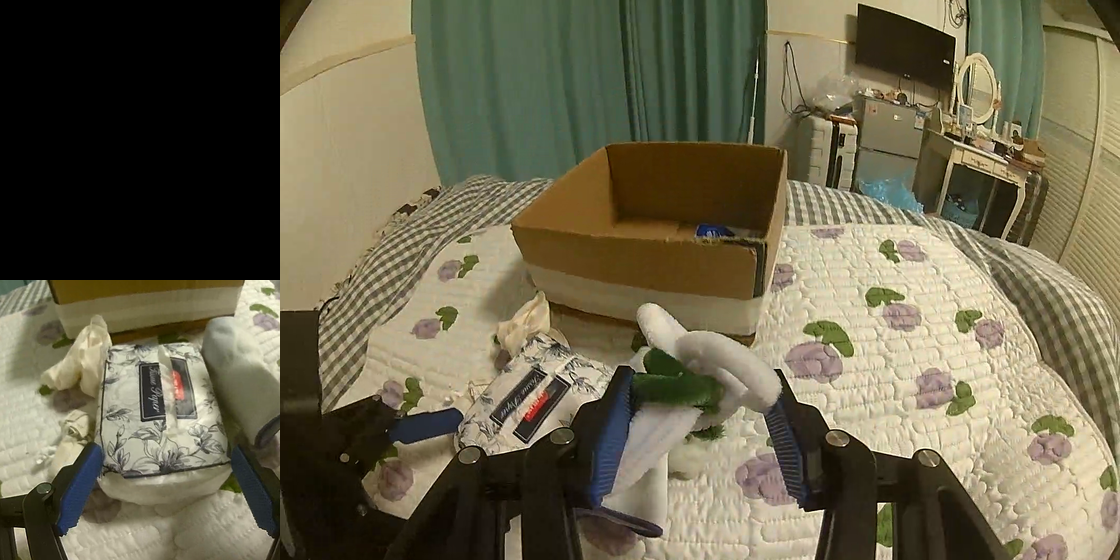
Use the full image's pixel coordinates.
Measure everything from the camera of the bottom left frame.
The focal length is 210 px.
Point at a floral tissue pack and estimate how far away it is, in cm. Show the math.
Pixel: (163, 408)
Edges: (97, 428), (220, 417)
Apparent size = √((220 - 97)² + (428 - 417)²) = 123 px
True size ≈ 7.7 cm
Depth = focal length · true size / apparent size = 210 · 7.7 / 123 = 13.1 cm
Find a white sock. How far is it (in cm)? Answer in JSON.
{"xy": [248, 381], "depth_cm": 13.7}
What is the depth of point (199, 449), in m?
0.113
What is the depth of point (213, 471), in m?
0.109
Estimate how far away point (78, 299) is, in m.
0.177
